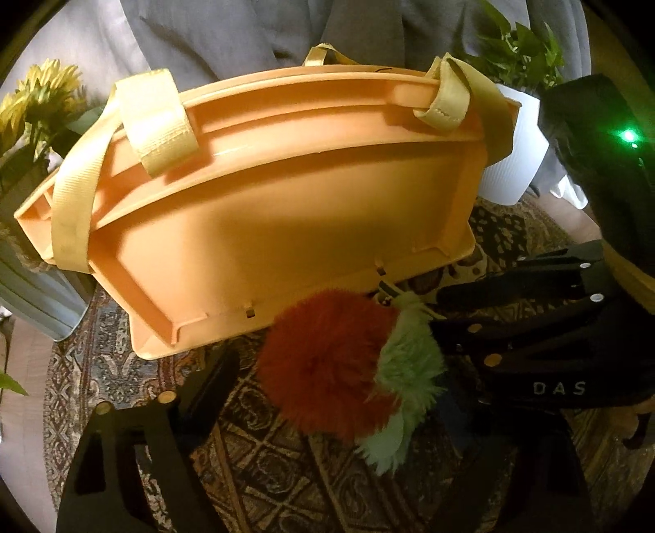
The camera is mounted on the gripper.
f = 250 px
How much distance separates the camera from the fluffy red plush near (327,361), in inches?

3.8 in from the camera.

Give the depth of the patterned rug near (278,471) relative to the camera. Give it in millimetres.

It's roughly 106 mm from the lens.

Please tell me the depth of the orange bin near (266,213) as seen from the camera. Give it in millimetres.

Close to 116 mm.

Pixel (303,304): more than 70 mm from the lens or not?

Yes

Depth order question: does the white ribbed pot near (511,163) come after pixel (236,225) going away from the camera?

Yes

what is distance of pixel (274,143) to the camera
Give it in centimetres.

8.7 cm or so.

